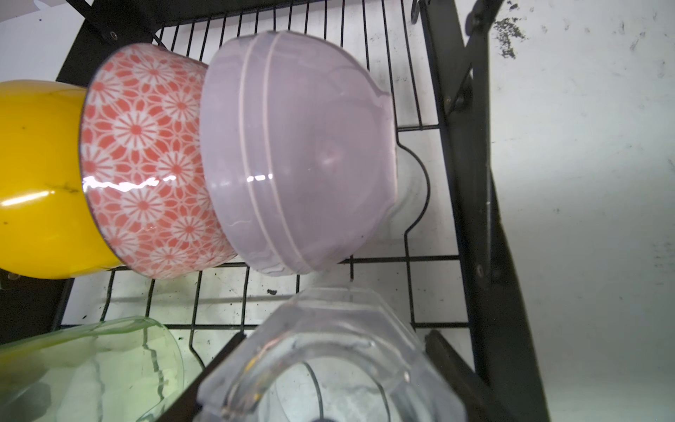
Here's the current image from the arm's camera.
What's the distance to the spot at <238, 308> from the camera position, in cm?
17.6 cm
What's the distance to the spot at <211, 169> from the camera position, in cm?
8.0 cm
What's the distance to the spot at <426, 369> from the camera position, in cm?
7.5 cm
What's the distance to the spot at <479, 31> from the camera position, in cm?
9.8 cm
What's the distance to the spot at <548, 359> from the camera position, in cm?
14.4 cm
